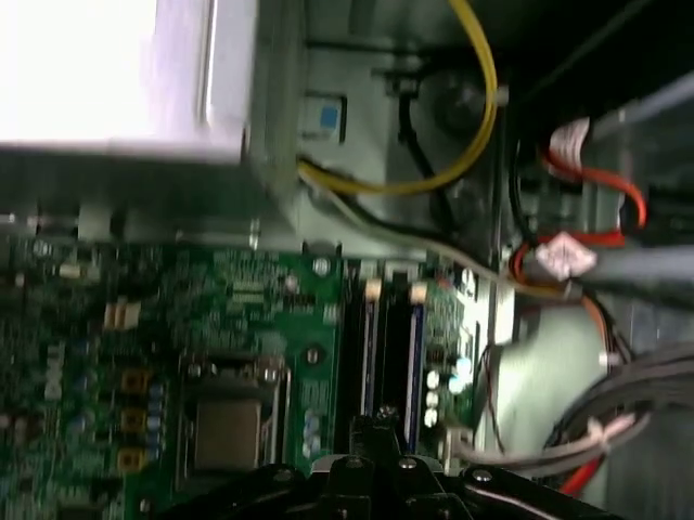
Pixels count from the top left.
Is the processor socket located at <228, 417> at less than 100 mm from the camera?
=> no
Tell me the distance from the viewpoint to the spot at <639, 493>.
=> about 238 mm
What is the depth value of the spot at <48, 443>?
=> about 200 mm
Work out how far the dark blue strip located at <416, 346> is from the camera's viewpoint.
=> about 195 mm
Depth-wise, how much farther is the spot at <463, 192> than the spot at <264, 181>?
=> about 134 mm
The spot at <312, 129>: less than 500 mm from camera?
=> yes
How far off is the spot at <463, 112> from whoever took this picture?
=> about 227 mm
